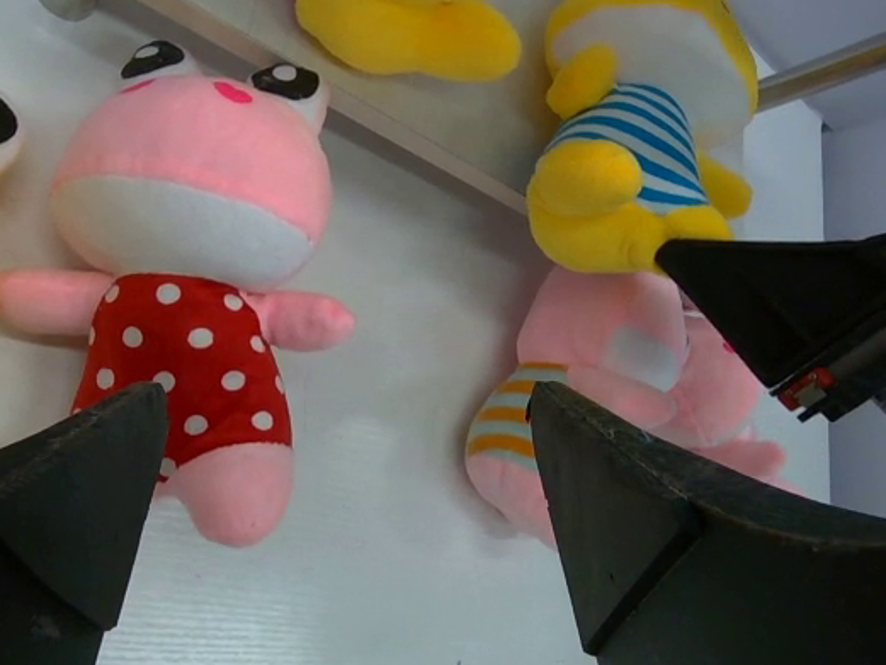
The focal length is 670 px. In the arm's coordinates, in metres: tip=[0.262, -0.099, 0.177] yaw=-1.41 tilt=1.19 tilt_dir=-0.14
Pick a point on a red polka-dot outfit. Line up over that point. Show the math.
Red polka-dot outfit: at (186, 334)
Going straight down, the gripper lands at: (181, 417)
Gap right in the picture ≈ 0.000 m
Gap up in the picture ≈ 0.029 m
Picture right, in the arm's axes = (cos(yaw), sin(yaw)) = (cos(-1.41), sin(-1.41)) = (0.160, -0.987)
Picture up, in the arm's axes = (-sin(yaw), cos(yaw)) = (0.987, 0.160)
Move = gap right × picture right + gap up × picture up = 0.000 × (0.160, -0.987) + 0.029 × (0.987, 0.160) = (0.029, 0.005) m
New position = tip + move = (0.262, -0.099) + (0.029, 0.005) = (0.291, -0.094) m
Length of the move = √(0.029² + 0.005²) = 0.029 m
Lined up to begin with (within 0.02 m)? 0.029 ≥ 0.02, so no
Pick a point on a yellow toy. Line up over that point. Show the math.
Yellow toy: at (650, 62)
Going straight down, the gripper lands at: (181, 417)
Gap right in the picture ≈ 0.204 m
Gap up in the picture ≈ 0.177 m
Picture right, in the arm's axes = (cos(yaw), sin(yaw)) = (cos(-1.41), sin(-1.41)) = (0.160, -0.987)
Picture up, in the arm's axes = (-sin(yaw), cos(yaw)) = (0.987, 0.160)
Move = gap right × picture right + gap up × picture up = 0.204 × (0.160, -0.987) + 0.177 × (0.987, 0.160) = (0.207, -0.173) m
New position = tip + move = (0.262, -0.099) + (0.207, -0.173) = (0.469, -0.272) m
Length of the move = √(0.207² + (-0.173)²) = 0.270 m
Lined up to begin with (within 0.02 m)? 0.270 ≥ 0.02, so no
